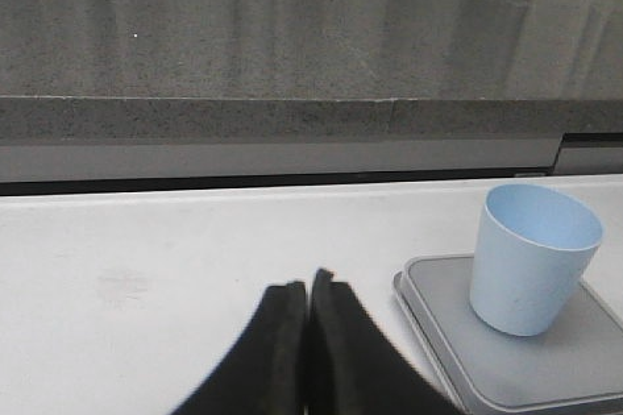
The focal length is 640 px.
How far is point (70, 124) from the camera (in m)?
0.546
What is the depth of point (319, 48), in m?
0.721
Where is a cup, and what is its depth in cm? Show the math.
Location: (523, 298)
Edge pixels: (490, 324), (557, 191)
Apparent size = √((557 - 490)² + (324 - 191)²) = 149 px
True size ≈ 10.2 cm
Depth = focal length × true size / apparent size = 640 × 10.2 / 149 = 43.8 cm
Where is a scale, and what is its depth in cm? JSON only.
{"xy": [573, 393], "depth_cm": 40.2}
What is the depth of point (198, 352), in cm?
44.1
